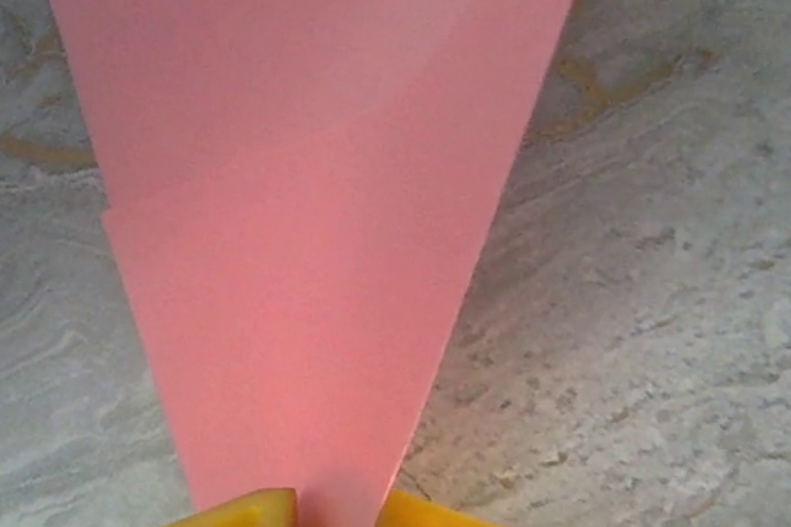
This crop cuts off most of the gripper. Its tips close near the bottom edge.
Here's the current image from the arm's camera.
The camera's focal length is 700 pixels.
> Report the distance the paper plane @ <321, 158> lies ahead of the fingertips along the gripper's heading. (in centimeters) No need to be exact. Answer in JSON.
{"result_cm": 3}
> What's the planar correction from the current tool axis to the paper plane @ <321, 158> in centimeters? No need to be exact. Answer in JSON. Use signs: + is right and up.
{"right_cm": 0, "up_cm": 4}
